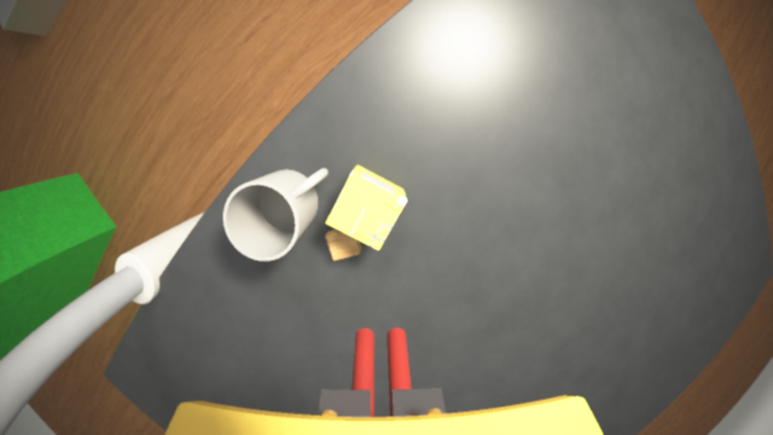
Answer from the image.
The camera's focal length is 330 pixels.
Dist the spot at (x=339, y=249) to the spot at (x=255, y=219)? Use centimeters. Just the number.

11

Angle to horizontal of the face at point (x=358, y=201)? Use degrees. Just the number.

0

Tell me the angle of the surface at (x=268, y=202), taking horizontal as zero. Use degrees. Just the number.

0

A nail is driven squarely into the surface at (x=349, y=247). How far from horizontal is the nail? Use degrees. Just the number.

89

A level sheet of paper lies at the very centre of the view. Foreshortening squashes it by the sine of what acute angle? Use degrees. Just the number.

76

